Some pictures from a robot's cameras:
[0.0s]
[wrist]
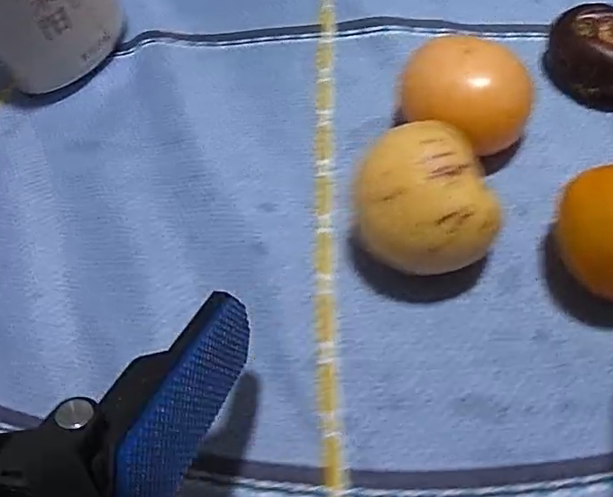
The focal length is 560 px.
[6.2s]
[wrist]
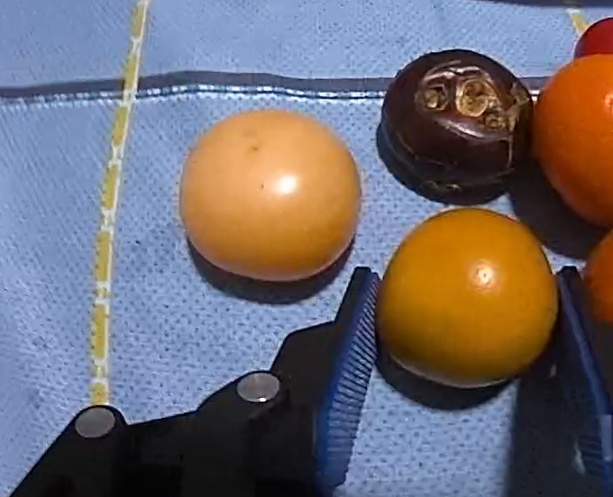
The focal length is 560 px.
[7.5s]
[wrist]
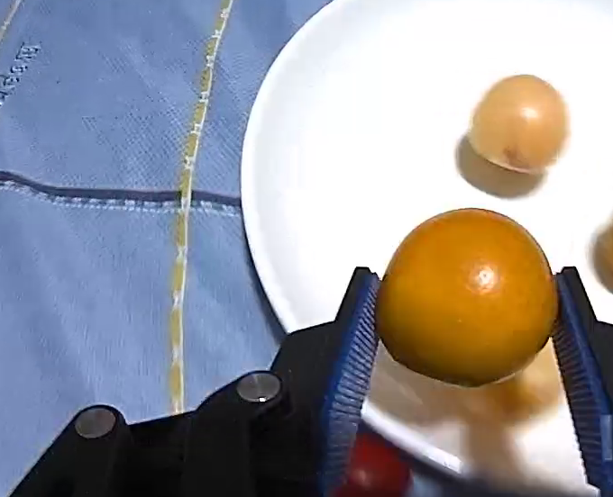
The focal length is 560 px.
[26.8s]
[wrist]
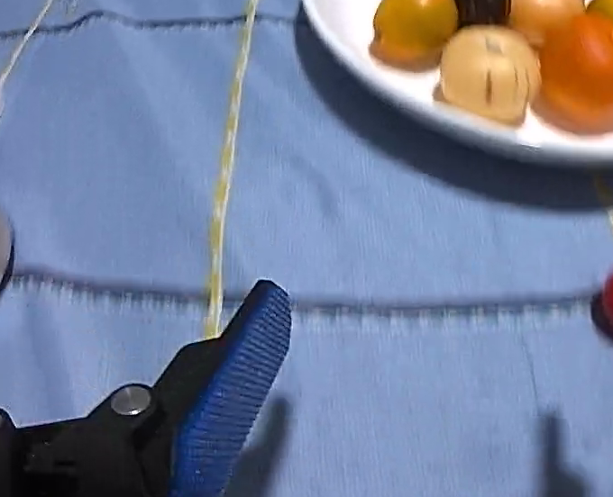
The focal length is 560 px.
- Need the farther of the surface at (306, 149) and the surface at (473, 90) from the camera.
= surface at (306, 149)
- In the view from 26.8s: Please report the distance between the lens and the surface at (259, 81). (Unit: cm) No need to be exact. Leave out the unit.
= 26
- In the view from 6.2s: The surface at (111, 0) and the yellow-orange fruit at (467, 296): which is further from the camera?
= surface at (111, 0)
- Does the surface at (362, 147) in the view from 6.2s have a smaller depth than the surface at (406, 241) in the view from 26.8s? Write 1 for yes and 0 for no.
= 1
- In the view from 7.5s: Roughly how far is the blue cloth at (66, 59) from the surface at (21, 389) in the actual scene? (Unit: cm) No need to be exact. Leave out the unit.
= 18
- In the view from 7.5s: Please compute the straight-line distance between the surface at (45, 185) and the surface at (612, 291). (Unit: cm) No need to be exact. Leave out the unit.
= 25
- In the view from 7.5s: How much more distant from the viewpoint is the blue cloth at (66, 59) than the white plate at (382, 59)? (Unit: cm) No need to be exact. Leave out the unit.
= 4
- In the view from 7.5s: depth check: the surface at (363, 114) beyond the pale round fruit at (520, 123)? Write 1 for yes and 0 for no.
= 1
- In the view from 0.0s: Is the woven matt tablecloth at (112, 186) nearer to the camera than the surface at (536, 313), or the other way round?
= surface at (536, 313)
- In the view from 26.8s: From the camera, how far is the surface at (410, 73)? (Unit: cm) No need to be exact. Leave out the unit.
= 24
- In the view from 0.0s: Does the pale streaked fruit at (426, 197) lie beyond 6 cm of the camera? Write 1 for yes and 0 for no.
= 1
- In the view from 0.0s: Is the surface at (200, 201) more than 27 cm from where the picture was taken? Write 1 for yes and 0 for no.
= 0
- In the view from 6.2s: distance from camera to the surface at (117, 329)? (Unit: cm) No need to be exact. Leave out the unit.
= 14
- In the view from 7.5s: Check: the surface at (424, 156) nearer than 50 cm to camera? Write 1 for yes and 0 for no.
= 1
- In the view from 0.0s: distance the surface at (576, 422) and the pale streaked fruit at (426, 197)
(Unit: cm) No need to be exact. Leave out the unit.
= 7
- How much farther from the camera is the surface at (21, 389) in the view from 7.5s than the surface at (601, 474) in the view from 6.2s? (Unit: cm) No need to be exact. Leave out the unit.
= 13
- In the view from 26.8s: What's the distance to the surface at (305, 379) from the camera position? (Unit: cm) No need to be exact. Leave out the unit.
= 18
